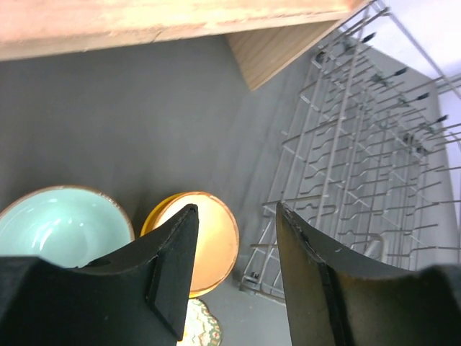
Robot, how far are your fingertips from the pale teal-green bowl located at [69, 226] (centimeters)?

24.1 cm

